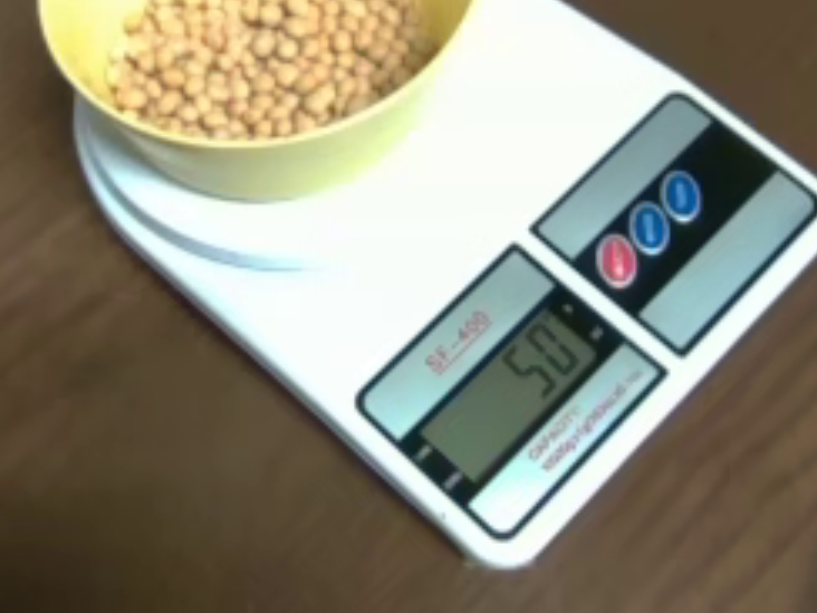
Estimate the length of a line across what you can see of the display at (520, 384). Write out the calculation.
True size ≈ 5.0 cm
Opposite edges: (448, 457), (574, 331)
Apparent size = sqrt((574 - 448)^2 + (457 - 331)^2) = 178 px
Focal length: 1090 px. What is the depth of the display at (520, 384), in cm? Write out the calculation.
Depth = focal length * true size / apparent size = 1090 * 5.0 / 178 = 30.6 cm
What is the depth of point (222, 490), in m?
0.309
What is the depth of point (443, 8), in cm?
30.1
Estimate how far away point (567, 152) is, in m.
0.320
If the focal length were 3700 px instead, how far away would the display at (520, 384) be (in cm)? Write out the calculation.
Depth = focal length * true size / apparent size = 3700 * 5.0 / 178 = 103.9 cm
